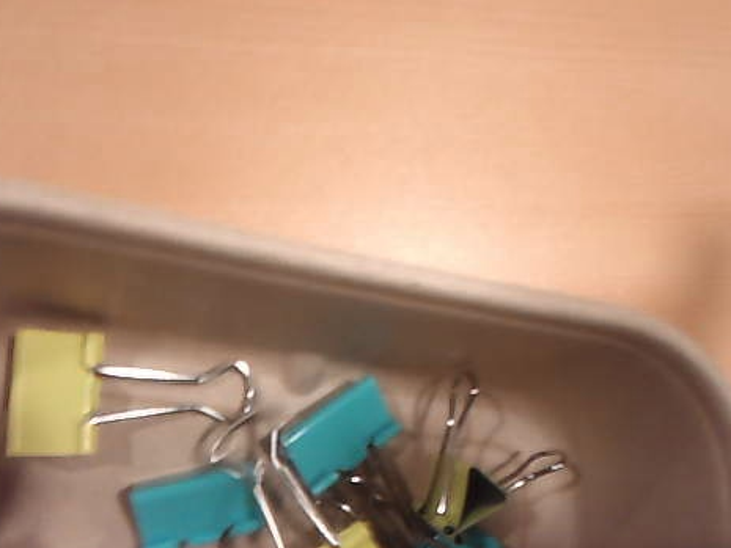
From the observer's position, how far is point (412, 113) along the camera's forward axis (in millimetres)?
186

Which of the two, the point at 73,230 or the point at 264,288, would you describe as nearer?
the point at 73,230

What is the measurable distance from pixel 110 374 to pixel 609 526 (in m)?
0.12

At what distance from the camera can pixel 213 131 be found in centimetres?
17.4

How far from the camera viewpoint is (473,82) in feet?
0.63

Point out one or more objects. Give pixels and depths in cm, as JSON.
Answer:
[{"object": "paper box", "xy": [418, 299], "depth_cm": 15.0}]

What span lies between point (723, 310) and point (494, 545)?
0.322ft

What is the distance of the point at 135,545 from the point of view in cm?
15.0

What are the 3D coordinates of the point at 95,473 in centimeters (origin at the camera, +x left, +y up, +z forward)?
(5.6, -4.2, 15.2)

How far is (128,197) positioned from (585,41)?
0.423 feet

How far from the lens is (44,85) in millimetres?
167

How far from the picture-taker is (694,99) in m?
0.21

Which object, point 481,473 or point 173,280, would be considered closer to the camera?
point 173,280

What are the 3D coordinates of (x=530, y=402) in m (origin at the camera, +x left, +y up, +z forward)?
(-0.041, -0.032, 0.173)

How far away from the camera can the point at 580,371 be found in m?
0.17

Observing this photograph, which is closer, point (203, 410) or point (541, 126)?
point (203, 410)

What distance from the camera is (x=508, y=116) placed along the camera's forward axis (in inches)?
7.56

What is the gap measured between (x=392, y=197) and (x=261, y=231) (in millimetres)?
34
